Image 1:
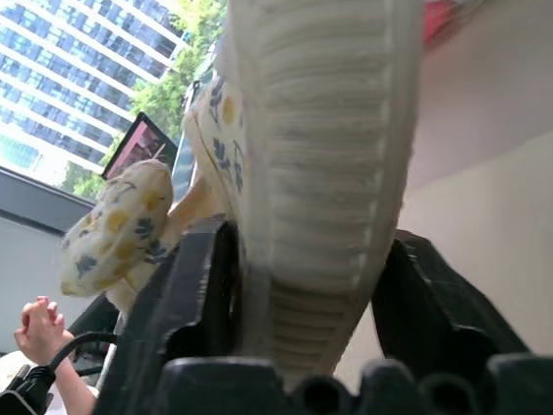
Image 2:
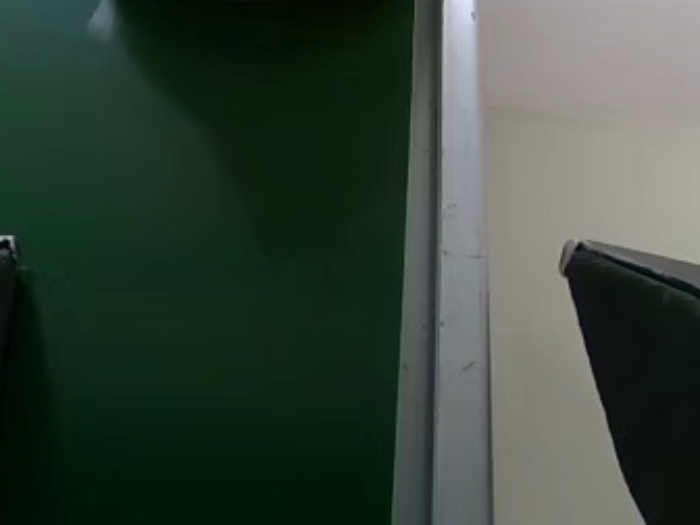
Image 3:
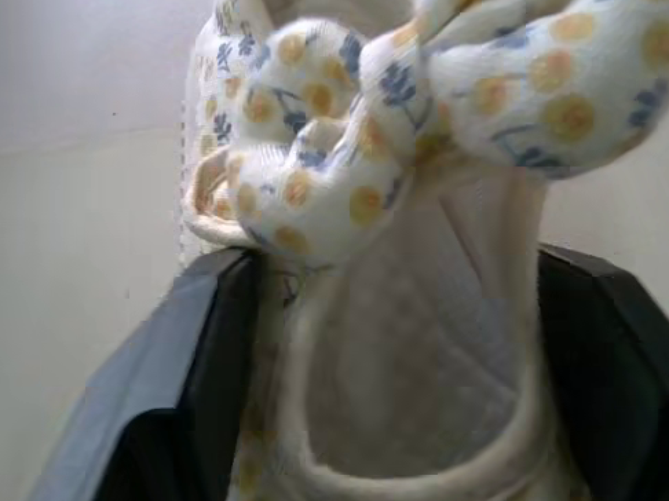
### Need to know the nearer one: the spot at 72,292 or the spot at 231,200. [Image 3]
spot at 231,200

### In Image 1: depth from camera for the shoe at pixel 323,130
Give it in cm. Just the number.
6.2

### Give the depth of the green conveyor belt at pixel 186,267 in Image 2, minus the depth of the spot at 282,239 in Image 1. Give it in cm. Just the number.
3.5

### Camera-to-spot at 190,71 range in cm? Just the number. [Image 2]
11.8

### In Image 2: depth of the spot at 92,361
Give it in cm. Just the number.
9.5

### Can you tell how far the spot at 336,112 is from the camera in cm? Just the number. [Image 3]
8.0

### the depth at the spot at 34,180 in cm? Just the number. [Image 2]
10.9

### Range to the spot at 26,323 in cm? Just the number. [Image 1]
88.2

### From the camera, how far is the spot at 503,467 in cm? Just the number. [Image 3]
7.4

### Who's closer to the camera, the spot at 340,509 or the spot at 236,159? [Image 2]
spot at 340,509

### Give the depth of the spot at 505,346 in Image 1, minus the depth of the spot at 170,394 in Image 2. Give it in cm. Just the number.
-2.8

